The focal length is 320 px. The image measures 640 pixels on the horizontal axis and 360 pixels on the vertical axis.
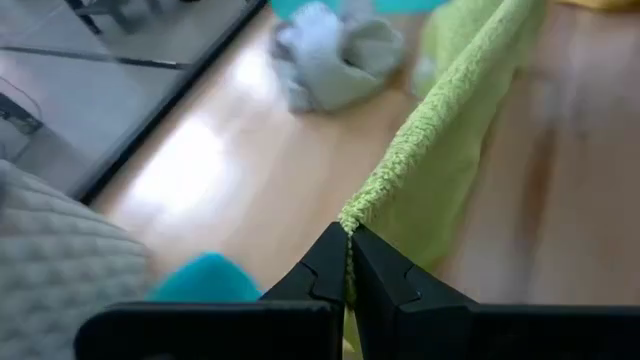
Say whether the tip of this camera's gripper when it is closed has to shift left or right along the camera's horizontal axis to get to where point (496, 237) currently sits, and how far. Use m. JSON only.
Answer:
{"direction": "right", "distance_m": 0.109}

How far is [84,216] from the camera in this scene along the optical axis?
23.8 centimetres

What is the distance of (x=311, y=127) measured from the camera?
33.3cm

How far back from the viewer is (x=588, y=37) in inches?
11.83

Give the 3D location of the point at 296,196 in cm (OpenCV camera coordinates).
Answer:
(-2.3, 1.2, 28.7)

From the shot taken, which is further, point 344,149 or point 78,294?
point 344,149

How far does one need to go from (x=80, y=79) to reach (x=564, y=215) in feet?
11.332

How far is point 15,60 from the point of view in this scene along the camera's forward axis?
3.244 meters

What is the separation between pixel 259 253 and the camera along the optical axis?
26.3 centimetres

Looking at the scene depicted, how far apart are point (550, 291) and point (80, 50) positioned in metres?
3.986

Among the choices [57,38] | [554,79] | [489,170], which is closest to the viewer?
[489,170]

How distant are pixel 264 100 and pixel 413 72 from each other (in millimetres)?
170

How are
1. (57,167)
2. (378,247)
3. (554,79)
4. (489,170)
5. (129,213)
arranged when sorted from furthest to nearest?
(57,167) → (129,213) → (554,79) → (489,170) → (378,247)

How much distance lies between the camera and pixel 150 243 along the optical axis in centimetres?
30.1

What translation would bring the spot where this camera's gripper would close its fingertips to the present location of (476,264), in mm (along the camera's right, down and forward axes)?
(92, 35, 104)

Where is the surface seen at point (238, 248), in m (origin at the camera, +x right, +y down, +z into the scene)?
(-0.070, 0.055, 0.271)

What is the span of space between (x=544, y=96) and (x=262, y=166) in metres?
0.261

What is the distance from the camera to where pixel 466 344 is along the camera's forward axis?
37 mm

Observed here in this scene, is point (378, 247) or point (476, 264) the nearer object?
point (378, 247)

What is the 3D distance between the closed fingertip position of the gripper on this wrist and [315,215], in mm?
161

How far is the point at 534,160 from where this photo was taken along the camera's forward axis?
245 mm

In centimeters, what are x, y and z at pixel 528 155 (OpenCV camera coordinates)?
(15.9, -2.1, 24.8)

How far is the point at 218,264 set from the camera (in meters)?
0.233

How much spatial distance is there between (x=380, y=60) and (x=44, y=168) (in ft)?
8.422

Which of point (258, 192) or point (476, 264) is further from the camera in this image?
point (258, 192)

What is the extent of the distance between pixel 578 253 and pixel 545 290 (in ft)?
0.110

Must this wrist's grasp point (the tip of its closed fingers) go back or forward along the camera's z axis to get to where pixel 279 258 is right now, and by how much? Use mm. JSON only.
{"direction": "forward", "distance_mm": 146}
